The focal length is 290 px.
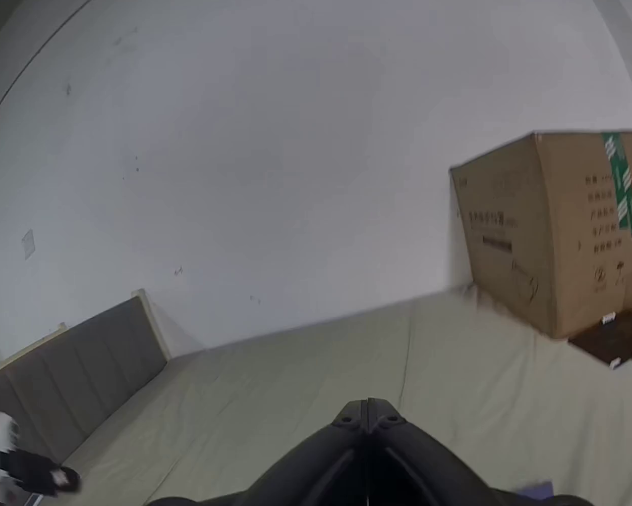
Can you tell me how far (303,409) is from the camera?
23.44 inches

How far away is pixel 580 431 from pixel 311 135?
1214 mm

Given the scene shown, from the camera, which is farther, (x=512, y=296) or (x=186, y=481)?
(x=512, y=296)

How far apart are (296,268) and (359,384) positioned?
2.082 feet

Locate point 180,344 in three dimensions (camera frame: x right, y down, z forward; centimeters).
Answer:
(-70.2, 43.8, 131.3)

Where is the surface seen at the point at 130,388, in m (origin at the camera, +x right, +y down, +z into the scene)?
(-0.813, 0.533, 0.975)

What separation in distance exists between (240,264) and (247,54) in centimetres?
94.7

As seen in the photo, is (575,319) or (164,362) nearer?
(575,319)

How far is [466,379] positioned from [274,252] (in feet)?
2.892

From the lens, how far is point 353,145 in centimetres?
109.0

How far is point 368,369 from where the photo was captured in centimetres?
68.2

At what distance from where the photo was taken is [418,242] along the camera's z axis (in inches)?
43.45

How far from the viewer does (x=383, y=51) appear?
40.03 inches

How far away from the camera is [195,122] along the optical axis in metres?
1.161

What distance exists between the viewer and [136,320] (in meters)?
1.178

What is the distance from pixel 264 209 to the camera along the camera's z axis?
1170 millimetres

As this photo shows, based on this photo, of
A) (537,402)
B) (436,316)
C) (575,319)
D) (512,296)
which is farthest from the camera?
(436,316)

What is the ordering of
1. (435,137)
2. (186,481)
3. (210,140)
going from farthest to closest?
(210,140) → (435,137) → (186,481)

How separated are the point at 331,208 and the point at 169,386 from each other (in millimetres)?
950

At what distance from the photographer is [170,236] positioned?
124.4cm

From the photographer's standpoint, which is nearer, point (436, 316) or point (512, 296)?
point (512, 296)

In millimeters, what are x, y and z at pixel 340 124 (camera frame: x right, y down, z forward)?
(82, -518, 1086)

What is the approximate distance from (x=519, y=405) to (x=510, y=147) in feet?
1.906
